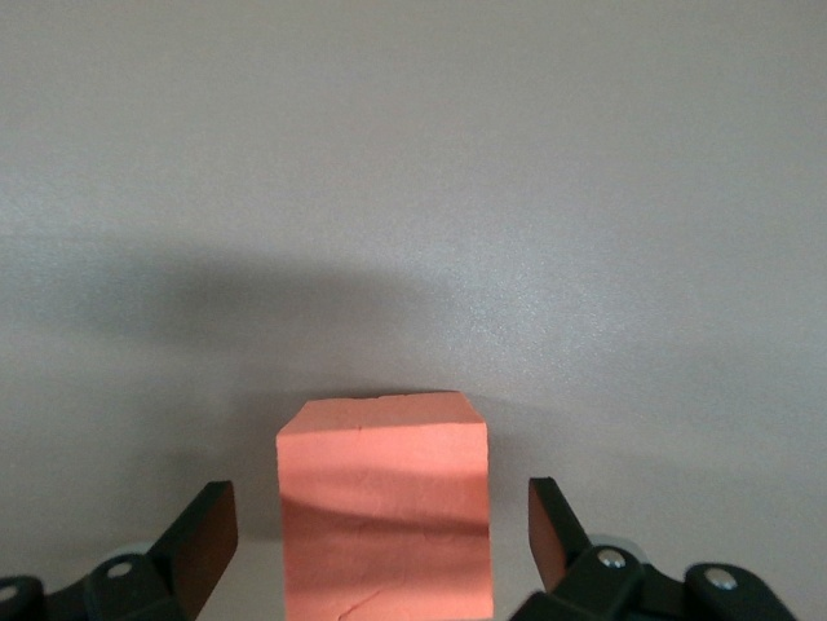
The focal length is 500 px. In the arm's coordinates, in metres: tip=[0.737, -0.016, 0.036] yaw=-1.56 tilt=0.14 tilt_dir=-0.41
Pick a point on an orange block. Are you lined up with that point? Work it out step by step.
Orange block: pixel (385, 503)
Where the gripper would land: (383, 494)
Error right in the image ≈ 0.001 m
Error up in the image ≈ 0.008 m
Image right, in the arm's axes = (cos(yaw), sin(yaw)) = (cos(-1.56), sin(-1.56)) = (0.011, -1.000)
Image up, in the arm's axes = (-sin(yaw), cos(yaw)) = (1.000, 0.011)
Move = error right × image right + error up × image up = 0.001 × (0.011, -1.000) + 0.008 × (1.000, 0.011) = (0.008, -0.001) m
Target = tip + move = (0.737, -0.016) + (0.008, -0.001) = (0.745, -0.017) m
Length of the move = √(0.008² + (-0.001)²) = 0.008 m
Lined up (within 0.02 m)? 0.008 < 0.02, so yes
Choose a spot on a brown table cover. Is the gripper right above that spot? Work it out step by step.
Brown table cover: pixel (414, 168)
Where the gripper would land: (383, 494)
Error right in the image ≈ 0.014 m
Error up in the image ≈ 0.116 m
Image right, in the arm's axes = (cos(yaw), sin(yaw)) = (cos(-1.56), sin(-1.56)) = (0.011, -1.000)
Image up, in the arm's axes = (-sin(yaw), cos(yaw)) = (1.000, 0.011)
Move = error right × image right + error up × image up = 0.014 × (0.011, -1.000) + 0.116 × (1.000, 0.011) = (0.116, -0.013) m
Target = tip + move = (0.737, -0.016) + (0.116, -0.013) = (0.853, -0.029) m
Length of the move = √(0.116² + (-0.013)²) = 0.117 m
Lined up (within 0.02 m)? 0.117 ≥ 0.02, so no
